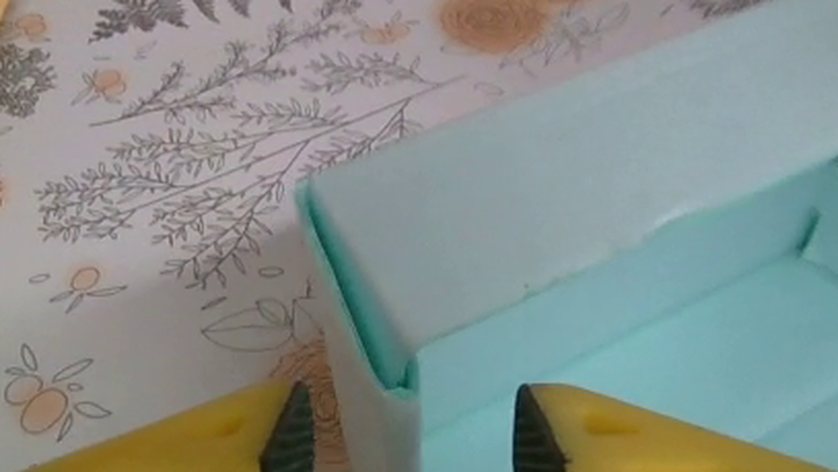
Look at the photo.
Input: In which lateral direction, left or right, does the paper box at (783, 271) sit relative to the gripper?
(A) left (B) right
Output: B
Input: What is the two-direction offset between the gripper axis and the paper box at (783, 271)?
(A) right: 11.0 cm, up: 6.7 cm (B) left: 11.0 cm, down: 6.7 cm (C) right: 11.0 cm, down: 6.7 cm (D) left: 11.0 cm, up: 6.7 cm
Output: C
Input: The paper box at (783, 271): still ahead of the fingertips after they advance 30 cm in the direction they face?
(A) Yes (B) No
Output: B
